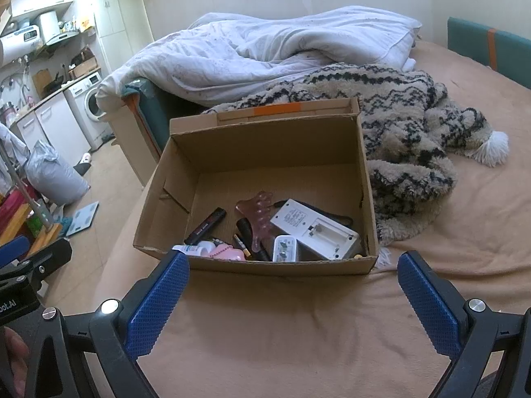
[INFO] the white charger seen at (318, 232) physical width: 0.045 m
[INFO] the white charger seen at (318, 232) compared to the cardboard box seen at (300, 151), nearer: The white charger
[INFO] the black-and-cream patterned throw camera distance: 0.404 m
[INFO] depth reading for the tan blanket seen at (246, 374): 0.206 m
